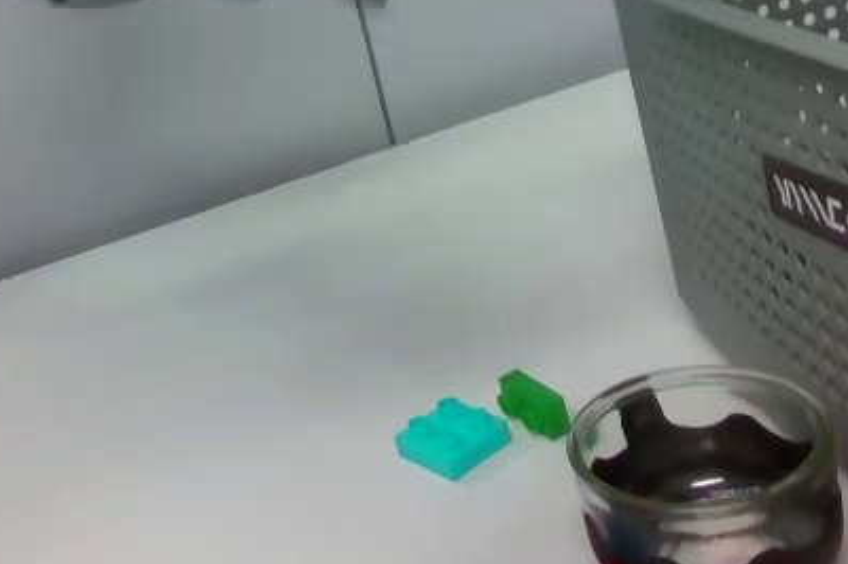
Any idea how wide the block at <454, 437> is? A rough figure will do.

I'd put it at 0.04 m.

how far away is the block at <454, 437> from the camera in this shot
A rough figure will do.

Roughly 0.50 m.

